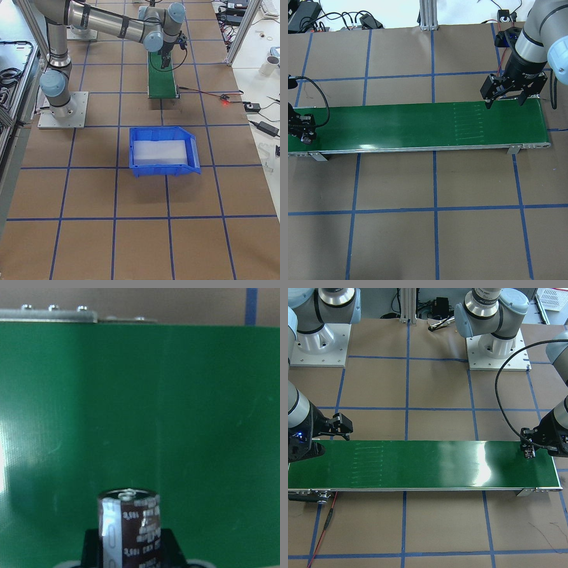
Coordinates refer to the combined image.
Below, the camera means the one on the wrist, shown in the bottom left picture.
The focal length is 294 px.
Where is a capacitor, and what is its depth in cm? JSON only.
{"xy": [129, 536], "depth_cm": 13.1}
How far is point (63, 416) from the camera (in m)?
0.16
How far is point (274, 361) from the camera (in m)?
0.17
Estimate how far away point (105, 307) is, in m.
0.22
